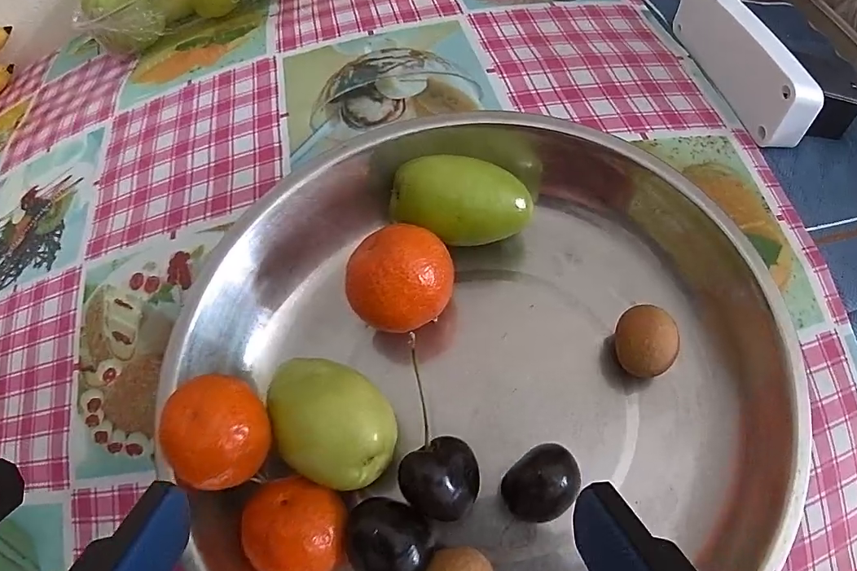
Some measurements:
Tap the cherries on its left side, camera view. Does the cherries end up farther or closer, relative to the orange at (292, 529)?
farther
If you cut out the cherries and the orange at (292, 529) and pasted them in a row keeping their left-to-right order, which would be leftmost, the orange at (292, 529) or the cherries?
the orange
